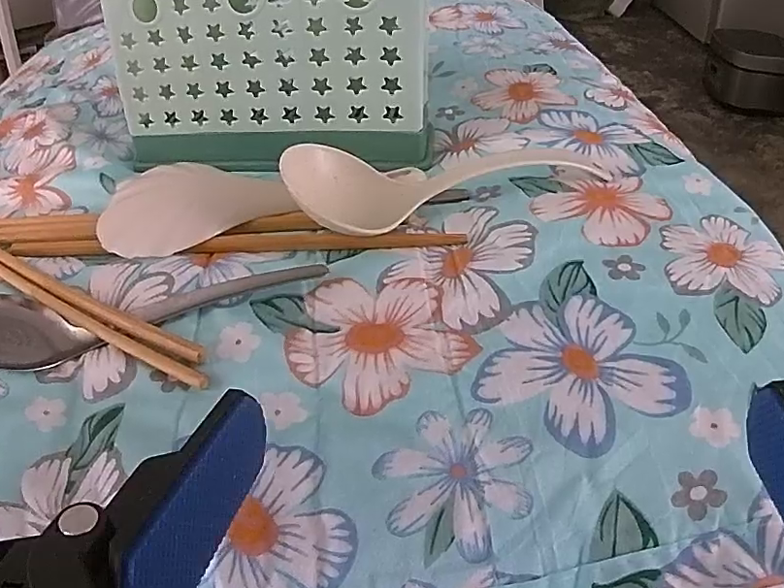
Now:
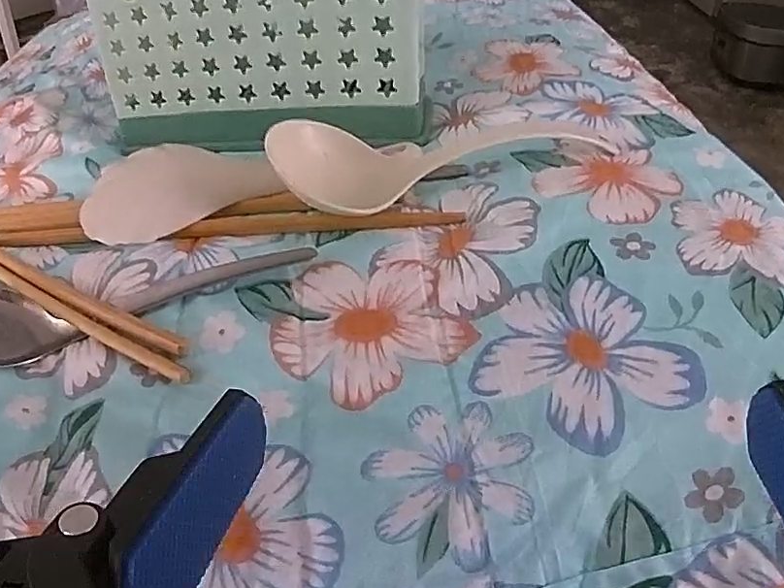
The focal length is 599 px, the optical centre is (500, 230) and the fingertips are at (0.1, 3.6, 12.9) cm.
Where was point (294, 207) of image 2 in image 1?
[305, 226]
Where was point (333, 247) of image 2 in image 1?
[343, 265]
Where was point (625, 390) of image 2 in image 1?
[616, 399]
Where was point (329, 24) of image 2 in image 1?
[339, 53]
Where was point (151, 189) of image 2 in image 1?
[167, 205]
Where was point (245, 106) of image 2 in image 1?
[257, 128]
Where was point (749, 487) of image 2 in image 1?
[732, 488]
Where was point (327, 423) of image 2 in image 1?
[339, 427]
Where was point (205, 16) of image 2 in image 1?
[220, 40]
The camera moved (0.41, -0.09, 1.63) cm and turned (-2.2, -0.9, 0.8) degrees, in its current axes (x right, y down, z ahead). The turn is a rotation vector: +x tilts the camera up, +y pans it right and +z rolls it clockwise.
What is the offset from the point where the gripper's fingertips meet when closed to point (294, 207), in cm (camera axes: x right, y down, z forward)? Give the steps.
In image 1: (305, 226)
Lens distortion: small
Without the rotation = (305, 226) rotated by (2.2, 0.9, -0.8) degrees = (315, 206)
Parallax in x = 315 − 294 = 21 px
Pixels from centre = 315 − 500 = -185 px
Depth = (focal length × move right − pixels from centre × move ahead) ÷ parallax = (599 × 0.41 − (-185) × 1.63) ÷ 21 = (245.59 − (-301.55)) ÷ 21 = 547.14 ÷ 21 = 26.1 cm
Right of the camera ≈ -9.4 cm
Down from the camera ≈ -1.1 cm
Offset = (right, down, depth) − fingertips = (-9.4, -1.1, 26.1) − (0.1, 3.6, 12.9) = (-9.5, -4.7, 13.2) cm
Would the fingertips close on that exact spot? no
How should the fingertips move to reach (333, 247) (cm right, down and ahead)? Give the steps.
In image 1: (343, 265)
Lens distortion: small
Without the rotation = (343, 265) rotated by (2.2, 0.9, -0.8) degrees = (354, 244)
Parallax in x = 354 − 333 = 21 px
Pixels from centre = 354 − 500 = -146 px
Depth = (focal length × move right − pixels from centre × move ahead) ÷ parallax = (599 × 0.41 − (-146) × 1.63) ÷ 21 = (245.59 − (-237.98)) ÷ 21 = 483.57 ÷ 21 = 23.0 cm
Right of the camera ≈ -6.6 cm
Down from the camera ≈ 0.7 cm
Offset = (right, down, depth) − fingertips = (-6.6, 0.7, 23.0) − (0.1, 3.6, 12.9) = (-6.7, -2.9, 10.1) cm
Would the fingertips close on that exact spot? no
